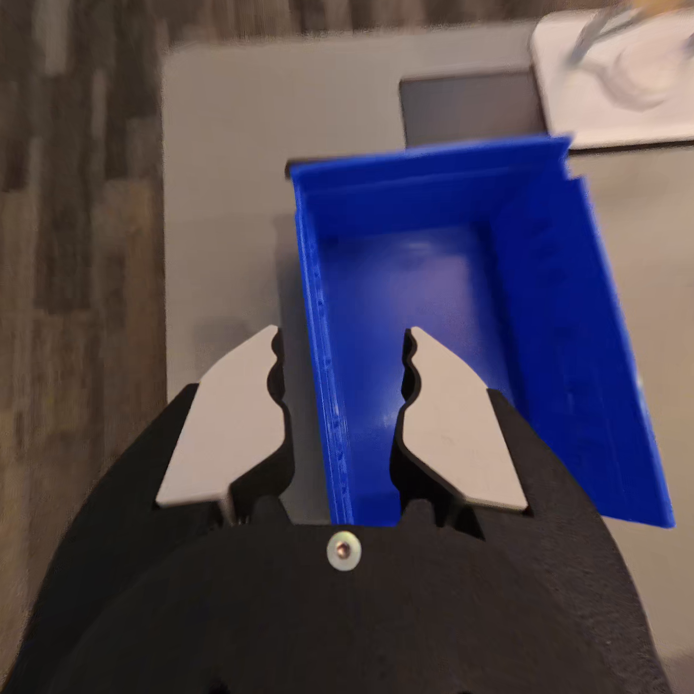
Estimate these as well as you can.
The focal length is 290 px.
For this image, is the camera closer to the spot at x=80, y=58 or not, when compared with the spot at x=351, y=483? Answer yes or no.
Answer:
No.
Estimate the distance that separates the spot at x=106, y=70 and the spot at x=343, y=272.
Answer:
Around 1650 mm.
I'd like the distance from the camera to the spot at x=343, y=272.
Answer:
Around 305 mm.
